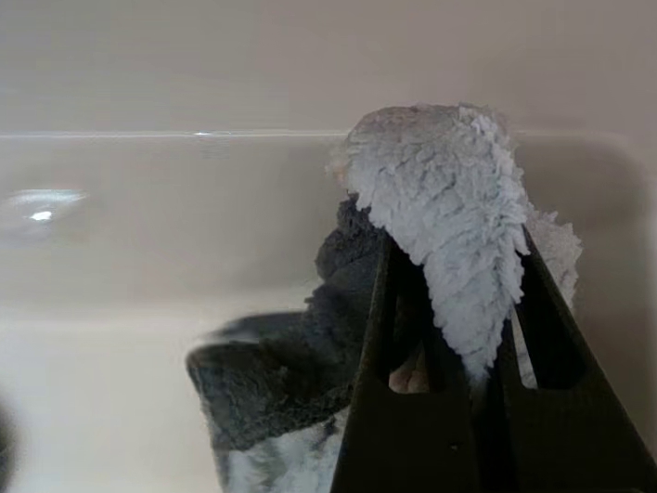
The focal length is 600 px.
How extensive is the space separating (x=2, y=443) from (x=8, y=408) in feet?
0.048

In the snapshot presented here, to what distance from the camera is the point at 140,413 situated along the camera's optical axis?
0.896 feet

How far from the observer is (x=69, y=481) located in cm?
27.6

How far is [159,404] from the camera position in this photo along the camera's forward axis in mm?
271

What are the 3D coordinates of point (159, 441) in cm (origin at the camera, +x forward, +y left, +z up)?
(26.7, 7.0, -8.2)

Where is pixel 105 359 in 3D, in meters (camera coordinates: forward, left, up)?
(0.284, 0.098, -0.050)

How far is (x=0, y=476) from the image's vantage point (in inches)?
11.20

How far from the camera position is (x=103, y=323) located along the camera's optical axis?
28.5 cm

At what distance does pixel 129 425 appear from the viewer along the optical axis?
0.898 feet

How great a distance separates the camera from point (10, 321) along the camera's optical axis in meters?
0.299

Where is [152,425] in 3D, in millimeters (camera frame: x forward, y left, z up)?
(270, 74, -76)

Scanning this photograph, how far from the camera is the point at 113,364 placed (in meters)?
0.283

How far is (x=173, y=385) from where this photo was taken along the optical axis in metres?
0.271
